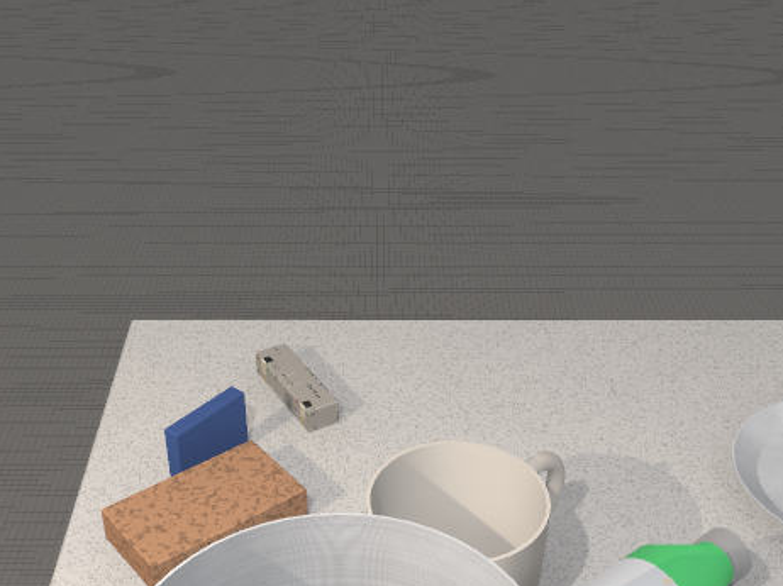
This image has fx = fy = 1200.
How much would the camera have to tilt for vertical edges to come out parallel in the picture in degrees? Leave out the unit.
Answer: 32
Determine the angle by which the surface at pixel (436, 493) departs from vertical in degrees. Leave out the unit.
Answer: 3
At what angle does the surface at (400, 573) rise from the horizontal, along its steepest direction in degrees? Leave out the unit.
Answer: 89
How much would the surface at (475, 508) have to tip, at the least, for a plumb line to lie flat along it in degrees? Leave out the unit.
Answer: 3
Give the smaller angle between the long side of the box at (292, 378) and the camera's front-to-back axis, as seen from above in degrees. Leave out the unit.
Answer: 31
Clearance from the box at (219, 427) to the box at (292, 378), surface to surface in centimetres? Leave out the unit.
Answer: 3.9
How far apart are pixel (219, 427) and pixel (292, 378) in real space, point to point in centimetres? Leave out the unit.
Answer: 7.8
